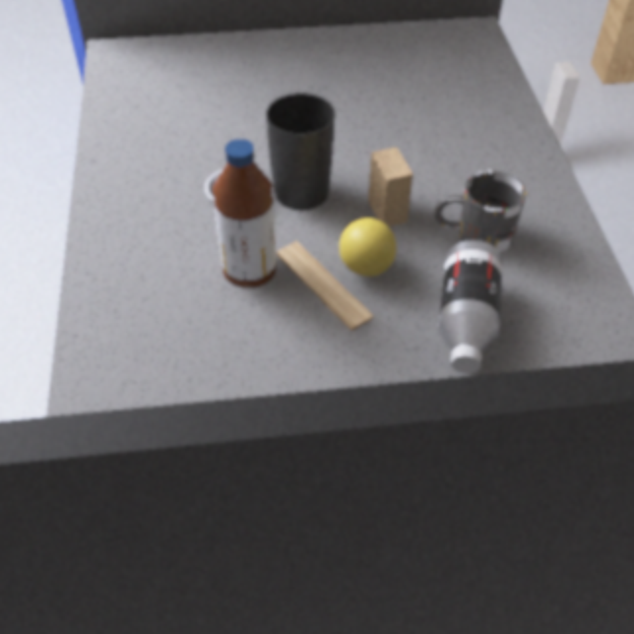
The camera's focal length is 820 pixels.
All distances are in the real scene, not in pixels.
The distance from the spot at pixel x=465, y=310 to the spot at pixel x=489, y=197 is 0.221 m.
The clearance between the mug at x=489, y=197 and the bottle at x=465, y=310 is 0.046 m.
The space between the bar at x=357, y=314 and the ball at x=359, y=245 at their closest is 0.019 m.
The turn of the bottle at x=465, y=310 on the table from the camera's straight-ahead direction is 10°.
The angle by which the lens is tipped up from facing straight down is 40°.
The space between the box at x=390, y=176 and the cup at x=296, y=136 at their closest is 0.046 m.
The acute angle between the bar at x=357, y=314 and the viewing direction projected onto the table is 37°.
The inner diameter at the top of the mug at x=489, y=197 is 0.067 m.
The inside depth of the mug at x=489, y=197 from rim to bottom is 0.067 m.
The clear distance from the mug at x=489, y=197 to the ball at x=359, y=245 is 0.064 m.
